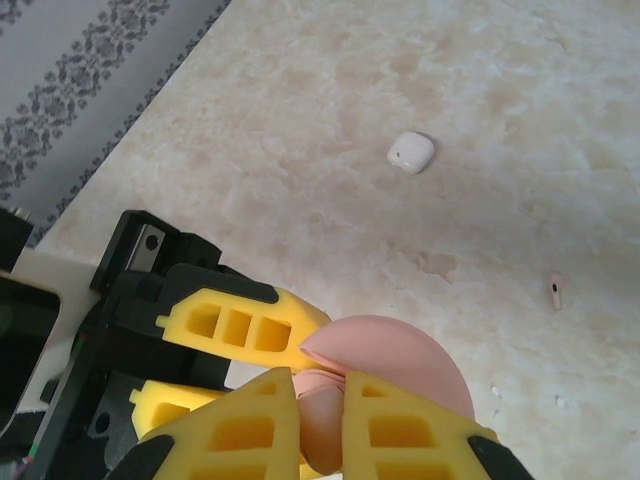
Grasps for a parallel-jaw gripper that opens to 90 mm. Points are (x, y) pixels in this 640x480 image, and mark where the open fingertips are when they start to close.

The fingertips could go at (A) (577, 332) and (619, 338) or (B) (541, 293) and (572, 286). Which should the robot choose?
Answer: B

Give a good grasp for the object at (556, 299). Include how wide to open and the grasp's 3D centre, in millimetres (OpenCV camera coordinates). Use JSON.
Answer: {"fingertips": [[536, 287], [574, 292]], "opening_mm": 31, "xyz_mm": [218, 42, 362]}

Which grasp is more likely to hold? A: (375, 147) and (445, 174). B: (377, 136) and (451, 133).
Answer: A

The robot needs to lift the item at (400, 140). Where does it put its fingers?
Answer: [[389, 145], [436, 168]]

